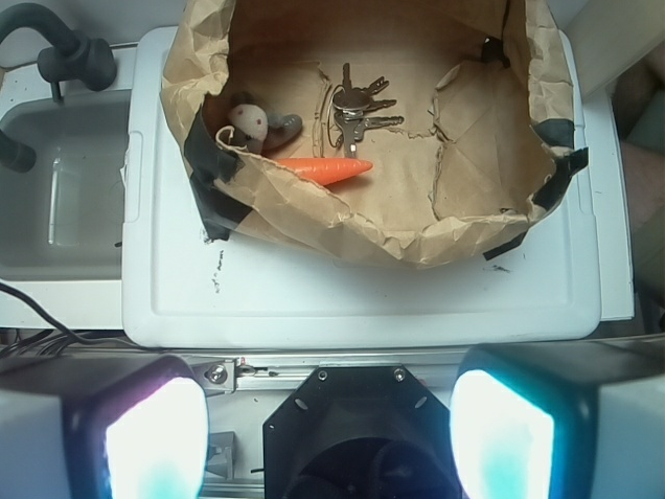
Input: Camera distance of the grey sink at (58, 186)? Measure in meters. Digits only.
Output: 0.299
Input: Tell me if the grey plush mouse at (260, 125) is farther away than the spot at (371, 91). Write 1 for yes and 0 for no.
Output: 0
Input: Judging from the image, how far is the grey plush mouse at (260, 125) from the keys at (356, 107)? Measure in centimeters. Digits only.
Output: 9.2
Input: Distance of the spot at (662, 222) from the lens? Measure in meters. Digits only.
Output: 0.300
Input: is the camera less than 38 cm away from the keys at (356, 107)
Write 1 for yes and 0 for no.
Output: 1
